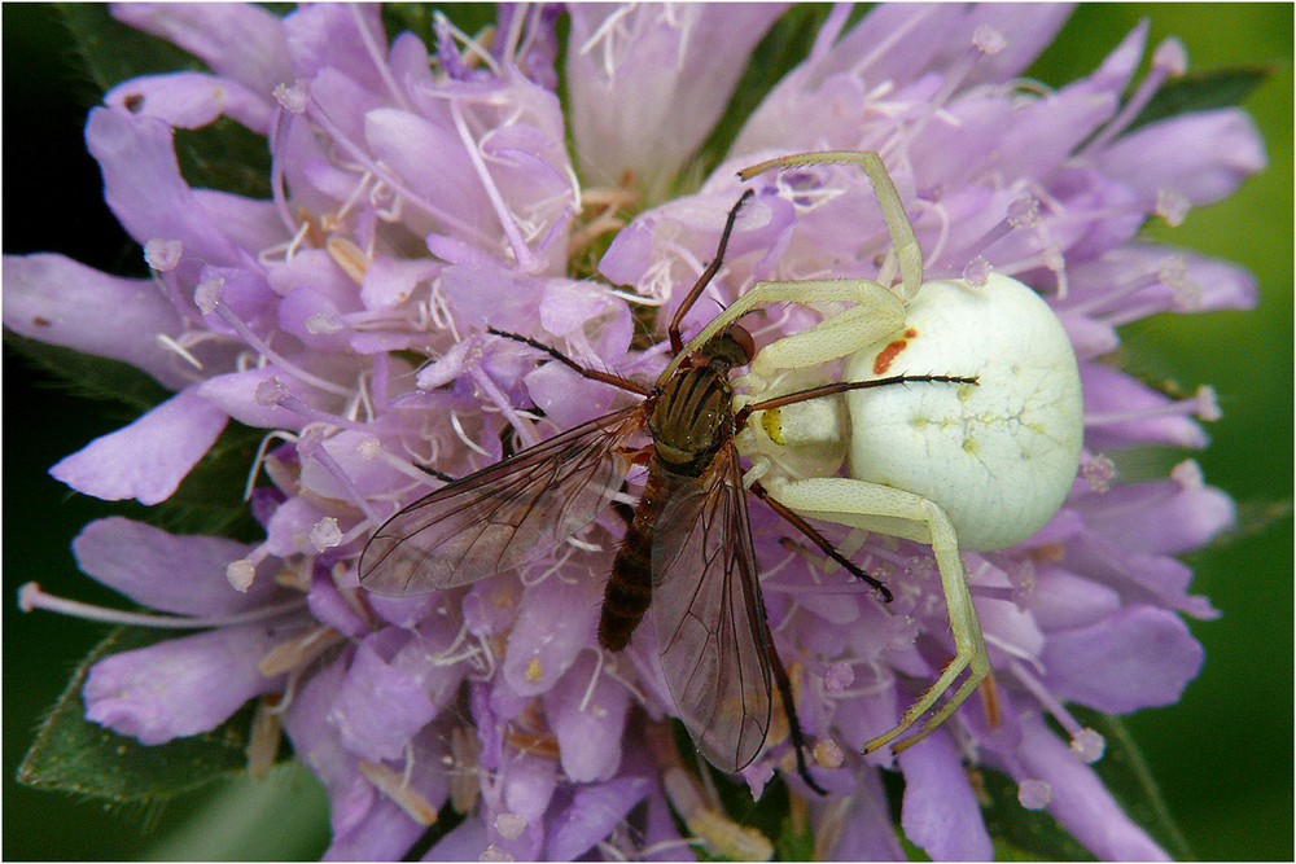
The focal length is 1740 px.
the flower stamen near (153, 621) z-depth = 36 mm
